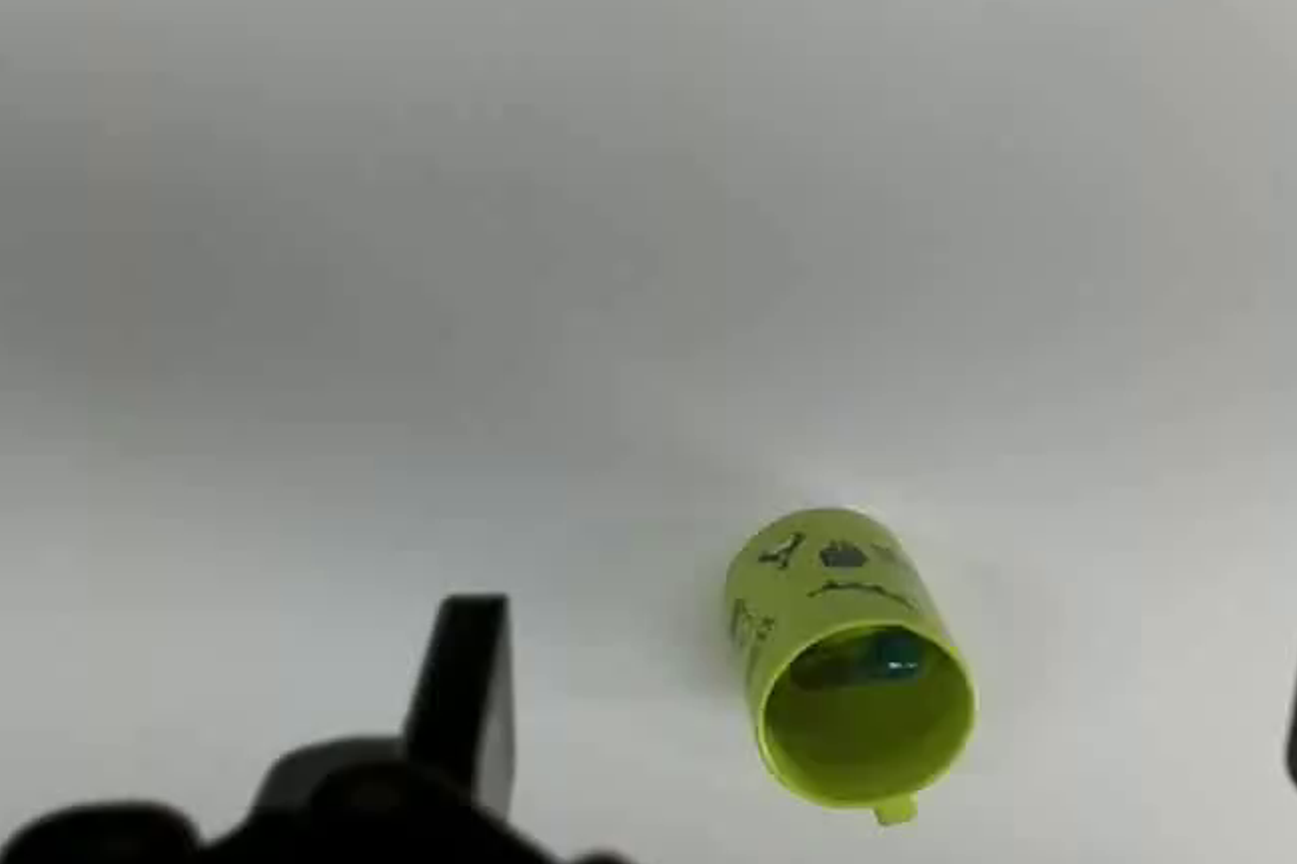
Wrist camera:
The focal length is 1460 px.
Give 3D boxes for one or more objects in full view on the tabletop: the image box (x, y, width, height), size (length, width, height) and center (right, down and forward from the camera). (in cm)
- green cup: [722, 509, 252, 315]; [9.2, 8.2, 9.8]; [7.6, 8.7, 59.1] cm

